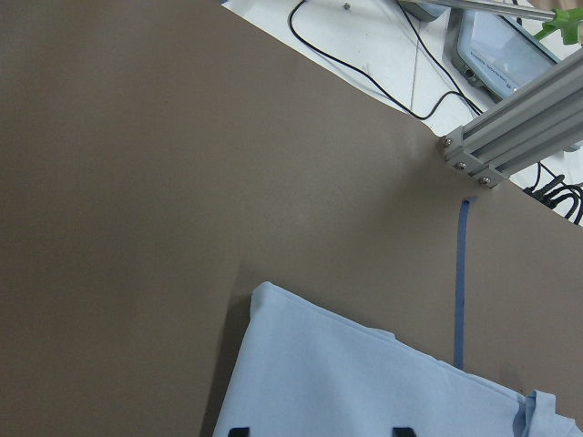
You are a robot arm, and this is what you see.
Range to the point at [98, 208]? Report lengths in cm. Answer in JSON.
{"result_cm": 25}
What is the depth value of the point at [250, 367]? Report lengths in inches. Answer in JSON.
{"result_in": 10}
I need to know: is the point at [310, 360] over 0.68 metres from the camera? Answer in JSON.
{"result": false}
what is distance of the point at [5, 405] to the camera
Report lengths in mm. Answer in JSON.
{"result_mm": 195}
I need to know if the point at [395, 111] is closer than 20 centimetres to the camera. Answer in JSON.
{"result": false}
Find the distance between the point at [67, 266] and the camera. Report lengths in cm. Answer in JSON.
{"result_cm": 23}
